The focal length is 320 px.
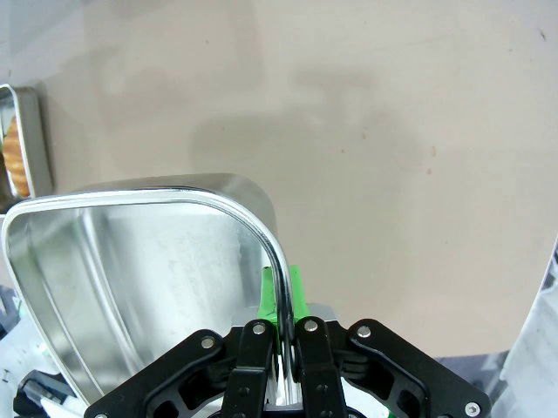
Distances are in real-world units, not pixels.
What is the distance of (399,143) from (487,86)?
128 mm

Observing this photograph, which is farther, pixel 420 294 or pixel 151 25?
pixel 420 294

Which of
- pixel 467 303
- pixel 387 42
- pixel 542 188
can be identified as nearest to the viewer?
pixel 387 42

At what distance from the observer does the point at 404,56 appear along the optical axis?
280 millimetres

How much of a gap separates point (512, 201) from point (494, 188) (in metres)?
0.034

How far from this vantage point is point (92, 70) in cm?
31.6

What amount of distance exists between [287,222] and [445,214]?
18.2cm

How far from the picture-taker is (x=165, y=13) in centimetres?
28.8

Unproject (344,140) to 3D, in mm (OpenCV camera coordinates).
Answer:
(67, -78, 317)

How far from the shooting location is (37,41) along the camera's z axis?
0.306 meters

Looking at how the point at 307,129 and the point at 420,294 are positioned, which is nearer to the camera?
the point at 307,129

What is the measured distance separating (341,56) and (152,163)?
241 millimetres

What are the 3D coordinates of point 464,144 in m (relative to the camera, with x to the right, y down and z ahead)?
(0.202, -0.078, 0.301)

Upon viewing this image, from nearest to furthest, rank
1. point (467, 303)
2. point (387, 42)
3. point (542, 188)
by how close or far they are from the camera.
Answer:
point (387, 42) < point (542, 188) < point (467, 303)

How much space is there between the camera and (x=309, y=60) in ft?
0.965

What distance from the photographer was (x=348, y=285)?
37.0 cm

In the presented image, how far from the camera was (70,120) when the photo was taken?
0.341 m

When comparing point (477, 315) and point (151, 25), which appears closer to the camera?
point (151, 25)

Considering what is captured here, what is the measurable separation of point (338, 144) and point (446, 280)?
0.218 m

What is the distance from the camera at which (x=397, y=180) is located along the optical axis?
324mm

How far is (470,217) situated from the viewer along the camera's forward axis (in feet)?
1.069

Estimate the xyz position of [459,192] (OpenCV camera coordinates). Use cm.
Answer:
(20.4, -2.7, 31.8)

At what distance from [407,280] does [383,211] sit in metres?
0.097
